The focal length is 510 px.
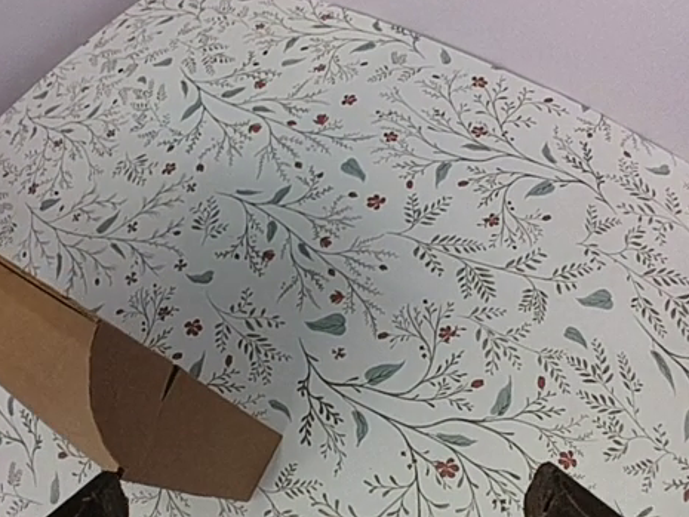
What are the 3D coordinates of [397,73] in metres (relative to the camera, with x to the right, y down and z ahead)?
(0.062, -0.209, 0.546)

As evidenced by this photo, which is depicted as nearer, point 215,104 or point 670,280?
point 670,280

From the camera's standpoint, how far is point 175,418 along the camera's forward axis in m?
0.226

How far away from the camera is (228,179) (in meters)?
0.507

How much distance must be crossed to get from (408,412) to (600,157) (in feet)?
1.010

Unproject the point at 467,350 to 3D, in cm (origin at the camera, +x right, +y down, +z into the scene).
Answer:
(9.6, 7.2, 38.5)

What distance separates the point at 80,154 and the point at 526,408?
0.574 metres

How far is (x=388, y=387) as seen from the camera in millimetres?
381

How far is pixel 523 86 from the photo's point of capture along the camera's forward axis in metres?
0.510

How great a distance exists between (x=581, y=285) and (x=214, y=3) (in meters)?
0.649

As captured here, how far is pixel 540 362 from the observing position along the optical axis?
371mm

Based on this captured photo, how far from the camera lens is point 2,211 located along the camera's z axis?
552 mm

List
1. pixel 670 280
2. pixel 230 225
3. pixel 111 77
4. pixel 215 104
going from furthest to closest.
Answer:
1. pixel 111 77
2. pixel 215 104
3. pixel 230 225
4. pixel 670 280

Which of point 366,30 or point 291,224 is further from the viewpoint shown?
point 366,30

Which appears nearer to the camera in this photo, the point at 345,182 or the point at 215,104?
the point at 345,182

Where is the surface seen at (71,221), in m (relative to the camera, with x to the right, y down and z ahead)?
(-0.310, -0.041, 0.518)

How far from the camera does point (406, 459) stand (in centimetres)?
35.1

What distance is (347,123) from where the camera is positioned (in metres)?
0.519

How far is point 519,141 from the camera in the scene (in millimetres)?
474

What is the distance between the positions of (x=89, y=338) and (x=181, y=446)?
7.2cm

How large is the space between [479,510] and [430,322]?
0.502ft

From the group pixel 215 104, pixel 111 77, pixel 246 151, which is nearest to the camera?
pixel 246 151

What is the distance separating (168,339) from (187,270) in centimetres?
7.0
